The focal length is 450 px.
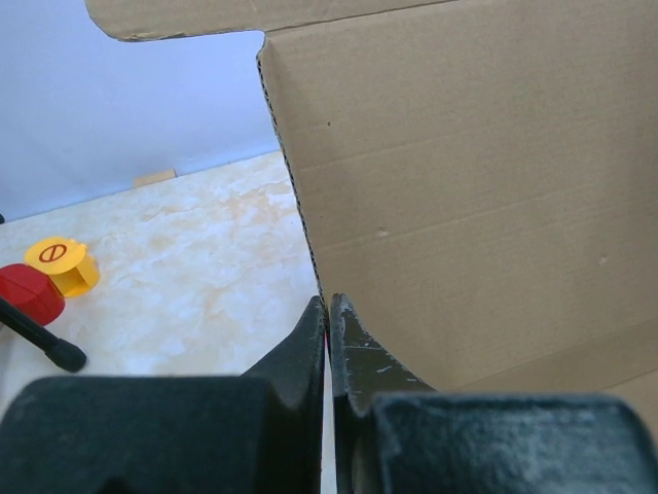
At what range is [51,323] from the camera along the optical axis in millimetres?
380

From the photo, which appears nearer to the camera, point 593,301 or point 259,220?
point 593,301

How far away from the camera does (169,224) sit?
1.534 ft

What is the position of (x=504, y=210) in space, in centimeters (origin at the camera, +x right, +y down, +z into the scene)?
(8.2, -1.7, 20.6)

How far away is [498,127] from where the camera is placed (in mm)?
189

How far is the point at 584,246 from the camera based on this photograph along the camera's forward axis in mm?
229

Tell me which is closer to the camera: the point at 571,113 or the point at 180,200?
the point at 571,113

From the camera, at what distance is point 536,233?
0.217 meters

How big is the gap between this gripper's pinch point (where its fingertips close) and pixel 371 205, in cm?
5.6

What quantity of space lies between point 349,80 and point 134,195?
0.423 meters

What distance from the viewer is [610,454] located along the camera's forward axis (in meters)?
0.030

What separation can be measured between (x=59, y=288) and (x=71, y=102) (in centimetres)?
21.2

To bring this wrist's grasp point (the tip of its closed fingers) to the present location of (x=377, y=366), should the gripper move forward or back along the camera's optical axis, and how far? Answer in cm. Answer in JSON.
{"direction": "back", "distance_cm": 6.2}

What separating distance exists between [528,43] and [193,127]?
0.441m

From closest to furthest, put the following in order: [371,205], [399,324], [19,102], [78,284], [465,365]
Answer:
[371,205] → [399,324] → [465,365] → [78,284] → [19,102]

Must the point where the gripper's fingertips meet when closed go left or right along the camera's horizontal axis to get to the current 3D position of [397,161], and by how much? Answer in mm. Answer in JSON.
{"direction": "right", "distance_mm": 27}

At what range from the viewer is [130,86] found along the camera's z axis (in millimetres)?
487

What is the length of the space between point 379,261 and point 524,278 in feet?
0.273

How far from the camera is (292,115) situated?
16.3cm

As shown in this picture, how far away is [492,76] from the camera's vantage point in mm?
179

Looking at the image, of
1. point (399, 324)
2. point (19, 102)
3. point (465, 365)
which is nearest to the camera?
point (399, 324)

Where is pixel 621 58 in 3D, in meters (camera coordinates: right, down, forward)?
(0.128, -0.082, 0.191)

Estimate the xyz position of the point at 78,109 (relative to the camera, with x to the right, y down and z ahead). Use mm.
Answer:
(-274, -150, 483)

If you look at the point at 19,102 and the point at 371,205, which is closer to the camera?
the point at 371,205

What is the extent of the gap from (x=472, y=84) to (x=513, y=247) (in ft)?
0.272

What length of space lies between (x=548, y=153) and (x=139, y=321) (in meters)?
0.329

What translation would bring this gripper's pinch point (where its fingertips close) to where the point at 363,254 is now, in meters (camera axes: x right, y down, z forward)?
(0.014, -0.016, 0.046)
